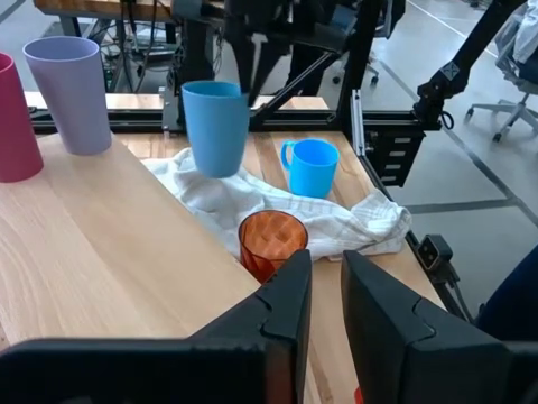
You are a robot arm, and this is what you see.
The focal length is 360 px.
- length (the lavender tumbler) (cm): 14.2
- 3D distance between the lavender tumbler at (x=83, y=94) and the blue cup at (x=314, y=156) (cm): 39.0
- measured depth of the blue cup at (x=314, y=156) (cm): 69.1
